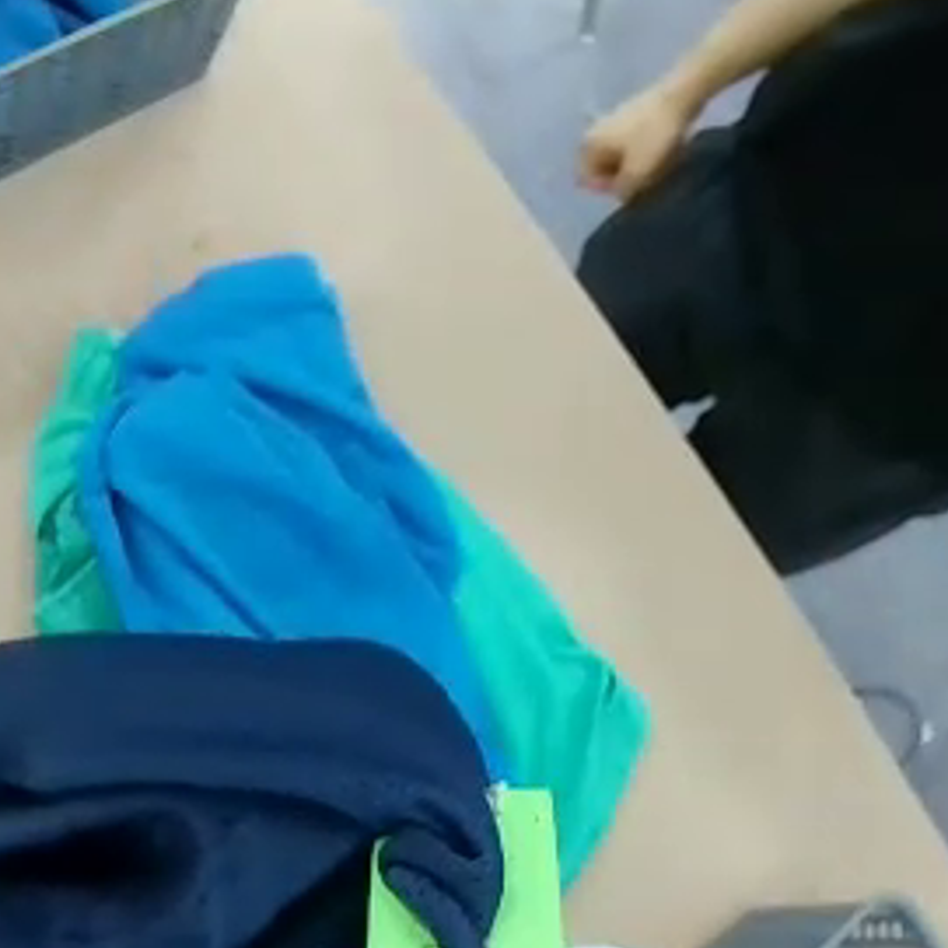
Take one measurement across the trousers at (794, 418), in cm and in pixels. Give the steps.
Actual size ≈ 31.4 cm
Edges: (646, 195), (874, 539)
Size in pixels = √((874 − 646)² + (539 − 195)²) = 413 px
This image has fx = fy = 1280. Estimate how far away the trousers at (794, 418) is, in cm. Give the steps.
Distance from the camera = focal length × actual size / size in pixels = 1280 × 31.4 / 413 = 97.3 cm
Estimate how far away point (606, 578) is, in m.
0.74
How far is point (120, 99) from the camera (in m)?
0.66
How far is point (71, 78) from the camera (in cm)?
59.6
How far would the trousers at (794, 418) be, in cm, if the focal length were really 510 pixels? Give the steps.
Distance from the camera = focal length × actual size / size in pixels = 510 × 31.4 / 413 = 38.8 cm
